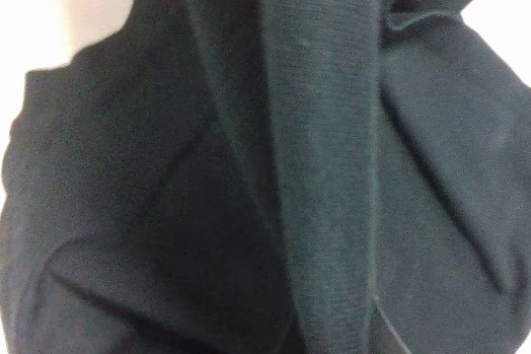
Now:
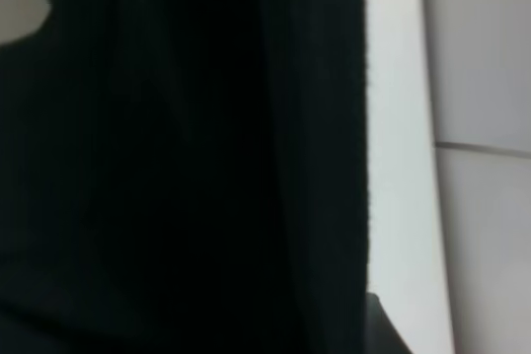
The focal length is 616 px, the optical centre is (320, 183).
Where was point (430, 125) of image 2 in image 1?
out of view
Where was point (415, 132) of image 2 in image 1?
out of view
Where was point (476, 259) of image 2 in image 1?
out of view
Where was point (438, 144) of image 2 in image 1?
out of view
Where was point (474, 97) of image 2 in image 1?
out of view
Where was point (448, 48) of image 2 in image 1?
out of view
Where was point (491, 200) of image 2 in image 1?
out of view
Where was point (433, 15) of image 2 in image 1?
out of view
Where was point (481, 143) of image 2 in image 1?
out of view
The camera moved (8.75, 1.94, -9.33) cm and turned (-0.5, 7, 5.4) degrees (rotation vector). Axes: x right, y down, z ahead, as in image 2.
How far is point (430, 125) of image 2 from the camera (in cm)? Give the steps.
Match in image 1: out of view, so can't triangulate
Estimated depth ≈ 56.8 cm
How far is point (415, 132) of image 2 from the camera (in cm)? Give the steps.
Match in image 1: out of view, so can't triangulate
Estimated depth ≈ 55.8 cm
